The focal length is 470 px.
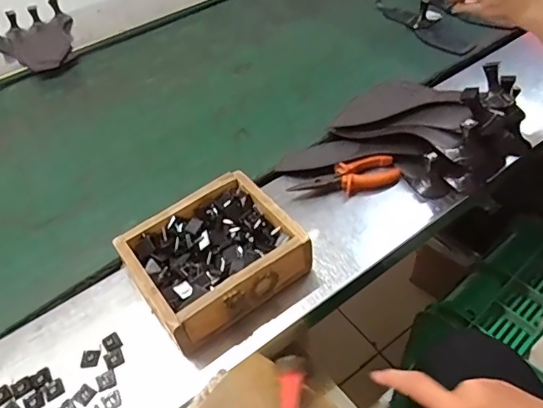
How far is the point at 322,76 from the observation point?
2.969 feet

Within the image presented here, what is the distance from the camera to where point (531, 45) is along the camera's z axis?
72.7 cm

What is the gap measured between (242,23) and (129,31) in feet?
0.90

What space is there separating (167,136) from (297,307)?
403 mm

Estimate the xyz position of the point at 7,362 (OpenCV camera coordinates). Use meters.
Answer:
(-0.293, 0.176, 0.518)

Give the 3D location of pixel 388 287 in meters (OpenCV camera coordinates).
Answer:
(0.382, 0.271, 1.513)

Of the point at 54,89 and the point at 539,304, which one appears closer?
the point at 539,304

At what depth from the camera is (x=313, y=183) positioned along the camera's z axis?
2.121ft

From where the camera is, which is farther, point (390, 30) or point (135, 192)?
point (390, 30)

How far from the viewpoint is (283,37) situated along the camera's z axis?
100.1 centimetres

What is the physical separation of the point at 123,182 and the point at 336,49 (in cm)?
51.0

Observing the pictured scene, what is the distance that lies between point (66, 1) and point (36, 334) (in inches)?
68.08

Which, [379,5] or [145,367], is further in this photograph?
[379,5]

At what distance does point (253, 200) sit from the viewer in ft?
1.91

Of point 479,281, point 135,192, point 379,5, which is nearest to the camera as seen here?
point 135,192

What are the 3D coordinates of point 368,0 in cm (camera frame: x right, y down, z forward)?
(22.9, -47.9, 109.8)

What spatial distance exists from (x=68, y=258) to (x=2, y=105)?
1.469 ft

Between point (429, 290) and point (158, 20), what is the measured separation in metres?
1.11

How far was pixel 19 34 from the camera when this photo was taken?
3.490 feet

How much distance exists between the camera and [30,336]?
0.54 meters

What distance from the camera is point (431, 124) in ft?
2.06

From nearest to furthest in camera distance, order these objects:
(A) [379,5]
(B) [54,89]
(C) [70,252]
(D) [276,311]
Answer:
1. (D) [276,311]
2. (C) [70,252]
3. (B) [54,89]
4. (A) [379,5]

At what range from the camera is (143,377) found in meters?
0.50
